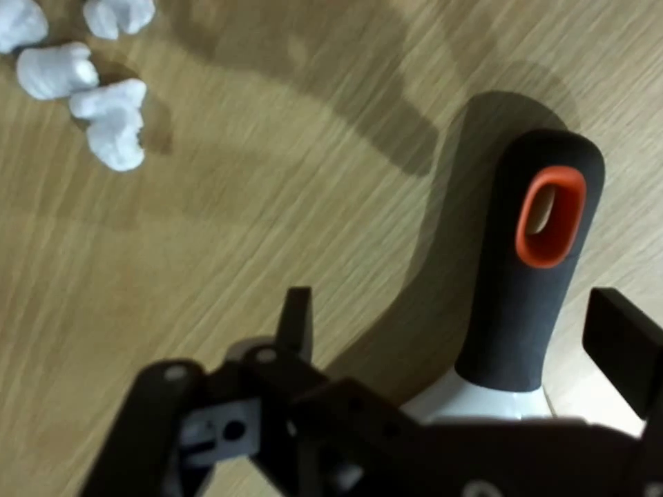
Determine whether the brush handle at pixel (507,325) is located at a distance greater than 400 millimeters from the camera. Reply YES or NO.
NO

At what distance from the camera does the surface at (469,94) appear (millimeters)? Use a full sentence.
From the lens, the surface at (469,94) is about 189 millimeters away.

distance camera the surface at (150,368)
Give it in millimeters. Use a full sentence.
From where the picture was taken, the surface at (150,368) is about 109 millimeters away.

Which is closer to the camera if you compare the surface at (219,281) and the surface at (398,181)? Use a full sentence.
For the surface at (219,281) versus the surface at (398,181), closer to the camera is the surface at (398,181).

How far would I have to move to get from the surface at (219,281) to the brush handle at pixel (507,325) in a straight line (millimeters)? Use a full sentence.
A straight line from the surface at (219,281) to the brush handle at pixel (507,325) would be 131 millimeters long.

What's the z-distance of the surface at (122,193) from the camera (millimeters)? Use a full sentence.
As far as I can tell, the surface at (122,193) is 227 millimeters from the camera.

